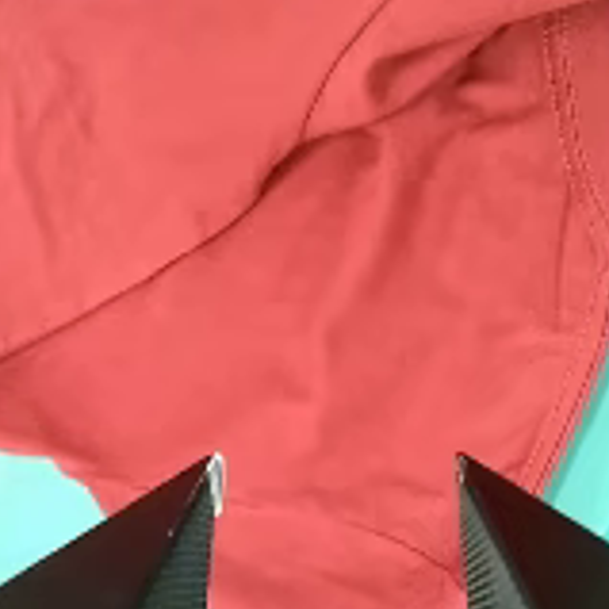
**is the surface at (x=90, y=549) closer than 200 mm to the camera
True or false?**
True

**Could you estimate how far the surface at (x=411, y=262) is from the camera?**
~362 mm

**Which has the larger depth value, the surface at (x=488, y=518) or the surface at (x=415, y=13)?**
The surface at (x=415, y=13)

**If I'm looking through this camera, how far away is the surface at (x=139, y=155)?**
~388 mm

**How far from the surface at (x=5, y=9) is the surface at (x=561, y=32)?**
~241 mm

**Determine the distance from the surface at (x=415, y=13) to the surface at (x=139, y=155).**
~148 mm

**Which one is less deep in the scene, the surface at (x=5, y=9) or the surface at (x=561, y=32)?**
The surface at (x=561, y=32)

